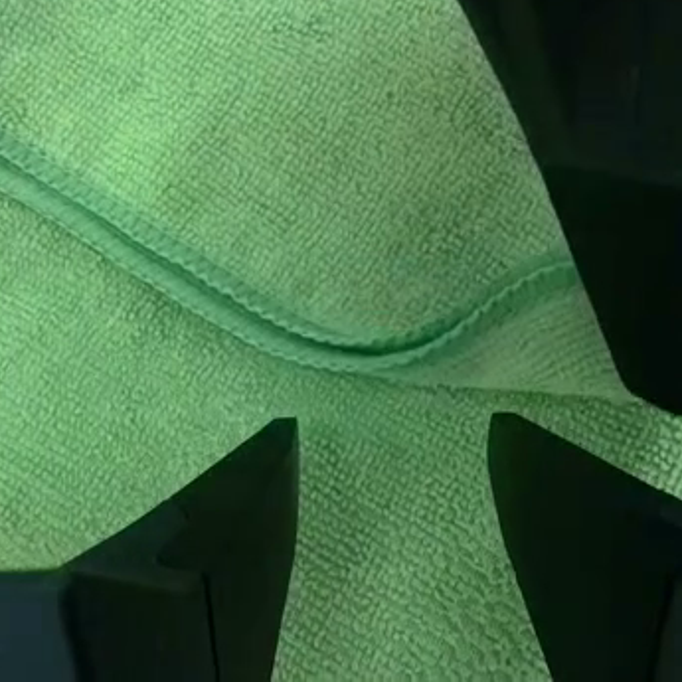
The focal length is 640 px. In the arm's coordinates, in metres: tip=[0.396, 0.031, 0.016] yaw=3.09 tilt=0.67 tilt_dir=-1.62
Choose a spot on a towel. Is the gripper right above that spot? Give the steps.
Towel: pixel (149, 218)
Where the gripper would land: (384, 457)
Error right in the image ~ -0.050 m
Error up in the image ~ 0.051 m
Image right, in the arm's axes = (cos(yaw), sin(yaw)) = (cos(3.09), sin(3.09)) = (-0.999, 0.052)
Image up, in the arm's axes = (-sin(yaw), cos(yaw)) = (-0.052, -0.999)
Move = error right * image right + error up * image up = -0.050 * (-0.999, 0.052) + 0.051 * (-0.052, -0.999) = (0.047, -0.054) m
Goal = tip + move = (0.396, 0.031) + (0.047, -0.054) = (0.443, -0.023) m
Length of the move = sqrt(0.047**2 + (-0.054)**2) = 0.072 m
Lined up (within 0.02 m)? 0.072 >= 0.02, so no
